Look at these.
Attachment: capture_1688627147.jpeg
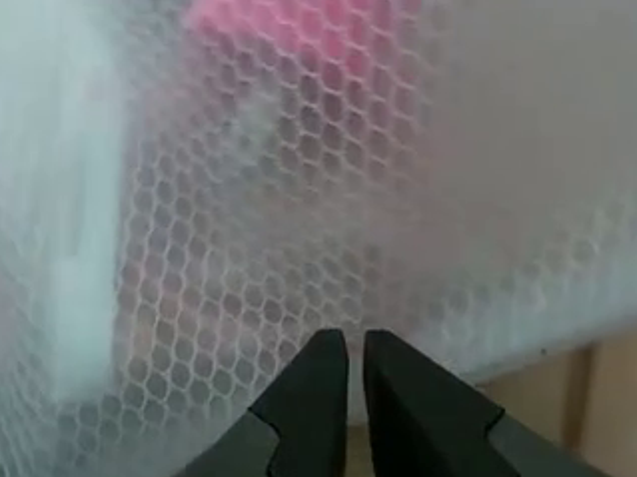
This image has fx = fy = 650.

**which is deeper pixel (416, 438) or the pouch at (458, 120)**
pouch at (458, 120)

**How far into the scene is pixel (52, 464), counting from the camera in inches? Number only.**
4.3

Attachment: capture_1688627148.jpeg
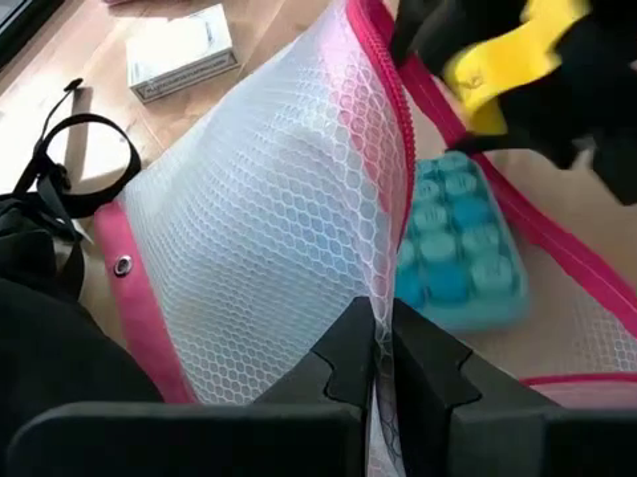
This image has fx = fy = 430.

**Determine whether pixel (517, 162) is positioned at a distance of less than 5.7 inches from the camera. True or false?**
false

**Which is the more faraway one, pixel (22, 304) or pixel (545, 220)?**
pixel (545, 220)

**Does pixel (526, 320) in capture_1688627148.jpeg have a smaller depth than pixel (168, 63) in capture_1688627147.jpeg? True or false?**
false

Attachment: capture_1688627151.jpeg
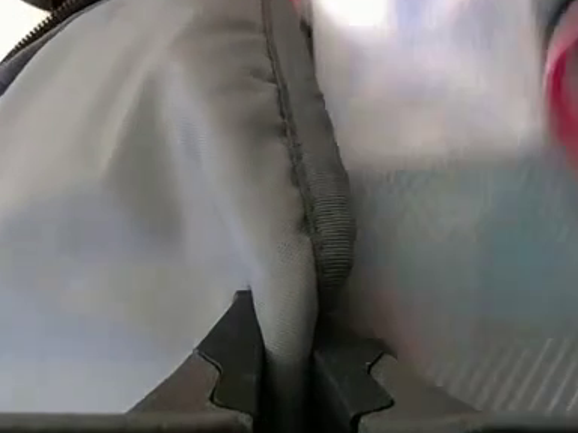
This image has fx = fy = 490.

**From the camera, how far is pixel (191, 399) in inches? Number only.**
2.3

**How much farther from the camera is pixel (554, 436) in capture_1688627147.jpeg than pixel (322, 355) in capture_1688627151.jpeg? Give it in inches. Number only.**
1.7

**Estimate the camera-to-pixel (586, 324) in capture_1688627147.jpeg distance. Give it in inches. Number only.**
4.1

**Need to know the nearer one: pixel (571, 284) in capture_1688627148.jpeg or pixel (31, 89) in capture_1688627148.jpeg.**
pixel (571, 284) in capture_1688627148.jpeg

